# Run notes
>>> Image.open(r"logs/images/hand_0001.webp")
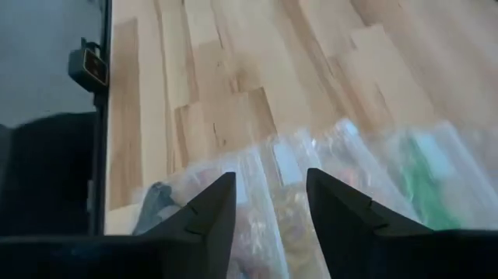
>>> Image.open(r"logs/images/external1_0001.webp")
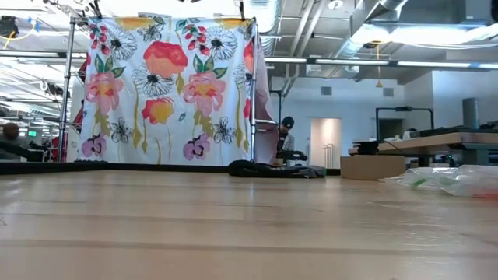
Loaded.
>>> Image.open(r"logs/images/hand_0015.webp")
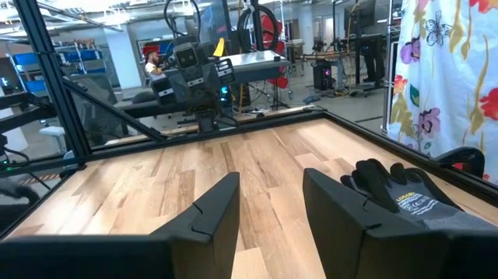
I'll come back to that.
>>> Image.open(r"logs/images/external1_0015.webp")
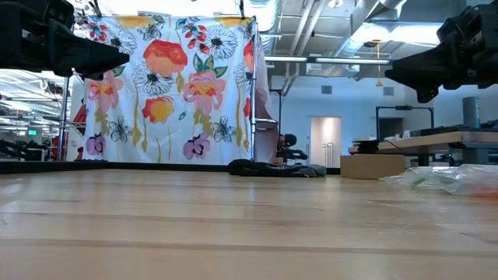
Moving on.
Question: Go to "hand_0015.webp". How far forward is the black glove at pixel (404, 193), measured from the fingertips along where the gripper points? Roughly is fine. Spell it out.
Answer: Twenty-two centimetres

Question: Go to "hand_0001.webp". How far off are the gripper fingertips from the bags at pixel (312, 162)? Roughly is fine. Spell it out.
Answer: Sixteen centimetres

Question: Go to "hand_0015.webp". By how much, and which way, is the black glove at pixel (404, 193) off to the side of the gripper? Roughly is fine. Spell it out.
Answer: Right by twenty-two centimetres

